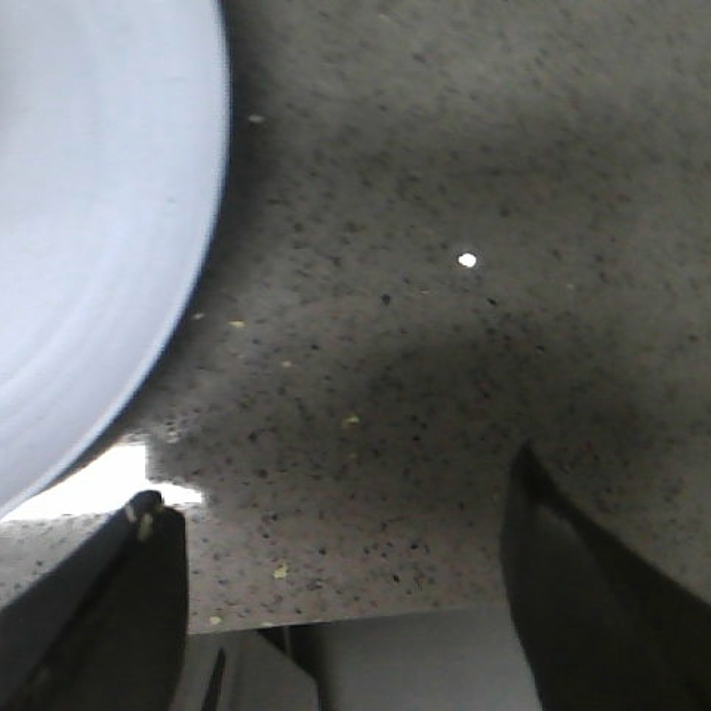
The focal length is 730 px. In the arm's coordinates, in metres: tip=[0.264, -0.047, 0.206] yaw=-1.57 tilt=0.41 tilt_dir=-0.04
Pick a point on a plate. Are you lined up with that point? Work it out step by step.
Plate: at (31, 248)
Spot straight below the gripper: (335, 465)
Error right in the image ≈ -0.084 m
Error up in the image ≈ 0.064 m
Image right, in the arm's axes = (cos(yaw), sin(yaw)) = (cos(-1.57), sin(-1.57)) = (0.001, -1.000)
Image up, in the arm's axes = (-sin(yaw), cos(yaw)) = (1.000, 0.001)
Move = error right × image right + error up × image up = -0.084 × (0.001, -1.000) + 0.064 × (1.000, 0.001) = (0.064, 0.084) m
Goal = tip + move = (0.264, -0.047) + (0.064, 0.084) = (0.328, 0.037) m
Distance to move = √(0.064² + 0.084²) = 0.106 m
Lined up (within 0.02 m)? 0.106 ≥ 0.02, so no
